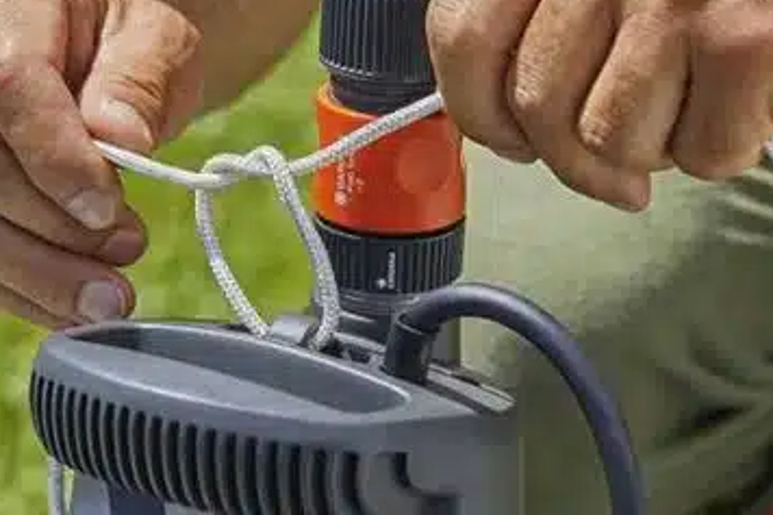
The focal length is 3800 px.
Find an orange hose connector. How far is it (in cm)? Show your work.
Pixel: (389, 174)
Edge pixels: (322, 146), (465, 194)
Apparent size = √((465 - 322)² + (194 - 146)²) = 151 px
True size ≈ 4.2 cm
Distance from the camera = focal length × true size / apparent size = 3800 × 4.2 / 151 = 105.7 cm
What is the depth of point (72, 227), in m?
1.184
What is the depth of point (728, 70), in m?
1.003
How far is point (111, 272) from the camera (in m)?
1.191
